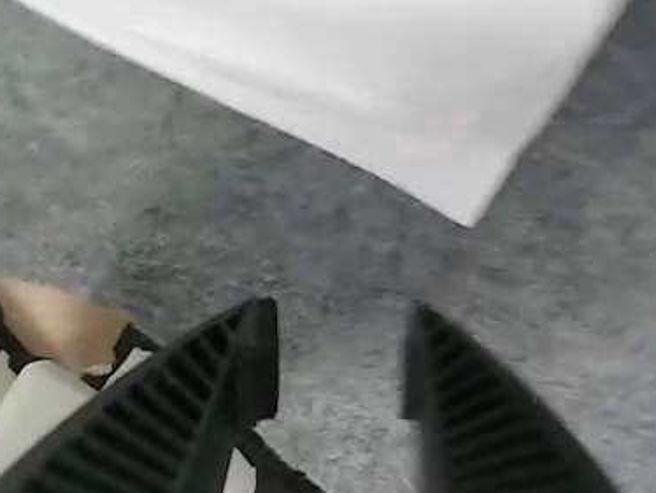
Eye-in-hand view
Query: Work out how far point [276, 123] is from the camera's viewpoint. Roughly is fine.
Result: Roughly 15 cm.
Query: What distance separates point [185, 434] from the camera? Roughly is fine.
Result: Roughly 10 cm.
Query: If you measured from the camera, would point [406, 65] or point [230, 164] be closer?
Result: Point [406, 65].
Query: What's the distance between point [185, 434] and point [581, 260]? Roughly is fine.
Result: Roughly 9 cm.
Query: Order point [581, 260] and point [137, 293] by distance to the camera: which is closest?
Result: Point [581, 260].
Query: How far does the camera sit from point [416, 237]? Roughly is fine.
Result: Roughly 16 cm.
